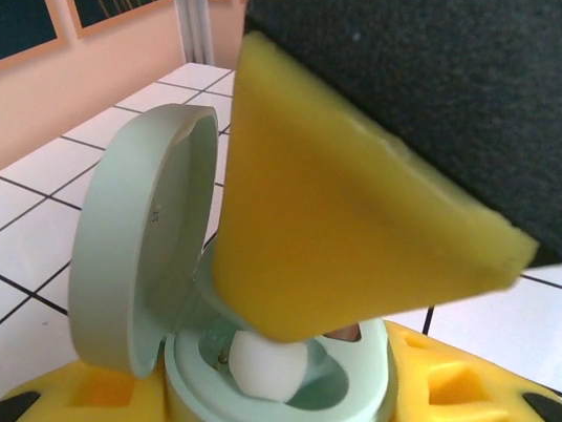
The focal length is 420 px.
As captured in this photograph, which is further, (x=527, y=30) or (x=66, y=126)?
(x=66, y=126)

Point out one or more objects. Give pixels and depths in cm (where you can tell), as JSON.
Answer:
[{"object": "lid", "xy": [138, 258]}, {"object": "mint-green charging case", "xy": [364, 409], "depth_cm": 6.0}]

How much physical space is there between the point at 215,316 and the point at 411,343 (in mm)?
38

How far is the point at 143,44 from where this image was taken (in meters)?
0.66

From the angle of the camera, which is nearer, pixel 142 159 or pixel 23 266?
pixel 142 159

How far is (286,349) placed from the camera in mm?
63

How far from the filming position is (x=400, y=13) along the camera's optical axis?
34 millimetres

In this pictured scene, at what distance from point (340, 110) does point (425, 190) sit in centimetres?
1.0

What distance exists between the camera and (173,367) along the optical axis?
0.07m

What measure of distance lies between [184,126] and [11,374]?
0.31 m

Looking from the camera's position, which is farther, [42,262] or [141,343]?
[42,262]

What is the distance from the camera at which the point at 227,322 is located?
7.2 cm

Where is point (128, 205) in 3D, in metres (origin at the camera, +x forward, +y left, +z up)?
(0.049, 0.018, 0.001)

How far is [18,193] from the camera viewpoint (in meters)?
0.45

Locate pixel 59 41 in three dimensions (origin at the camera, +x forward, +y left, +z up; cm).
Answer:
(52.6, 29.3, 22.3)

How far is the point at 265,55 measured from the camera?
38mm

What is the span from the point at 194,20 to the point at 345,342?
2.528 ft

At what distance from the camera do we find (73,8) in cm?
53.3
